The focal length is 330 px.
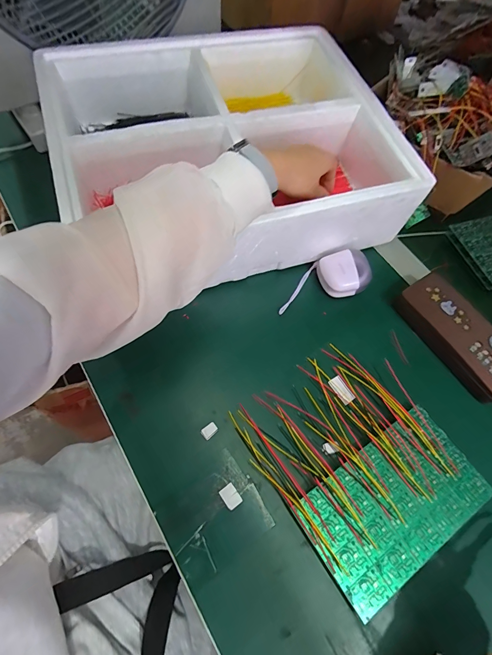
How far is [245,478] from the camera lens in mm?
326

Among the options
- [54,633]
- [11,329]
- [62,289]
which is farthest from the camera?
[54,633]

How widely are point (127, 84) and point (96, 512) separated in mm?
528

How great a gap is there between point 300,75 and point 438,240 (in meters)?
0.32

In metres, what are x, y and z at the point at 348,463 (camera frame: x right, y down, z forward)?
(0.101, 0.133, 0.325)

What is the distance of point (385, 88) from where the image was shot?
497 millimetres

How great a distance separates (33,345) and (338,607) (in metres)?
0.32

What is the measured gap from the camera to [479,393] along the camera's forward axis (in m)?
0.36

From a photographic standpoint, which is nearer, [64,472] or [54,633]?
[54,633]

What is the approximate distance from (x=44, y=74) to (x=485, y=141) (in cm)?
52.0

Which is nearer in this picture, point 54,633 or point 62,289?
point 62,289

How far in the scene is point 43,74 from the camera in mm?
377

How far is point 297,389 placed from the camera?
0.36 m

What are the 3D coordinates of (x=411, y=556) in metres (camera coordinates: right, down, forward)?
(0.147, 0.204, 0.296)

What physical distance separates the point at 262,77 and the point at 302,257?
29.4 centimetres

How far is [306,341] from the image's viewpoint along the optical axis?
15.31 inches

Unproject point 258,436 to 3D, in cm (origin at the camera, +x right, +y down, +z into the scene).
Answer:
(1.3, 11.1, 33.9)

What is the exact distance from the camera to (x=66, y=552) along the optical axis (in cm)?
33.9

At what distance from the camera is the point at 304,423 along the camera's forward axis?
0.35m

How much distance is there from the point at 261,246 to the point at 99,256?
188mm

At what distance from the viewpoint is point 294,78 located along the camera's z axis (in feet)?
1.66

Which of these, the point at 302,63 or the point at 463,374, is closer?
the point at 463,374

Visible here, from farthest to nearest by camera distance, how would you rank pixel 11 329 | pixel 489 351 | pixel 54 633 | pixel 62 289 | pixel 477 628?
pixel 489 351, pixel 477 628, pixel 54 633, pixel 62 289, pixel 11 329
